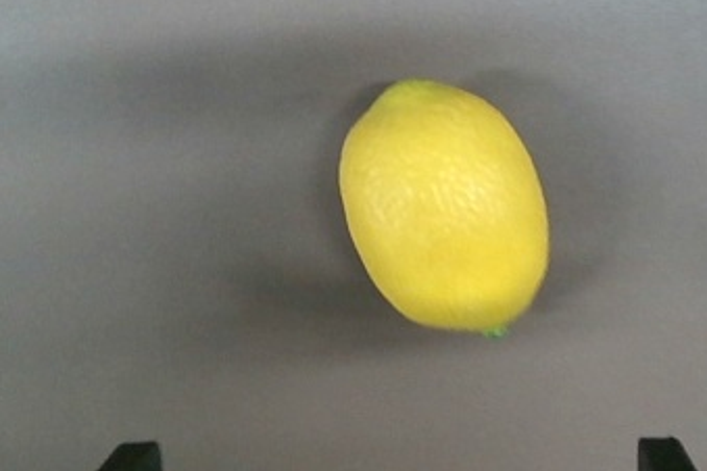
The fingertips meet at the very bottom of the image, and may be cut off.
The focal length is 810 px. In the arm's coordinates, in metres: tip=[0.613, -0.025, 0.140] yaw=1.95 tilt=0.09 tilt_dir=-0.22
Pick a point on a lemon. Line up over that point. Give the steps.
Lemon: pixel (439, 180)
Going straight down, the gripper lands at: (432, 294)
Error right in the picture ≈ 0.003 m
Error up in the picture ≈ 0.037 m
Picture right, in the arm's axes = (cos(yaw), sin(yaw)) = (cos(1.95), sin(1.95)) = (-0.370, 0.929)
Picture up, in the arm's axes = (-sin(yaw), cos(yaw)) = (-0.929, -0.370)
Move = error right × picture right + error up × picture up = 0.003 × (-0.370, 0.929) + 0.037 × (-0.929, -0.370) = (-0.035, -0.011) m
Target = tip + move = (0.613, -0.025) + (-0.035, -0.011) = (0.578, -0.036) m
Length of the move = √((-0.035)² + (-0.011)²) = 0.037 m
Lined up before moving (within 0.02 m)? 0.037 ≥ 0.02, so no
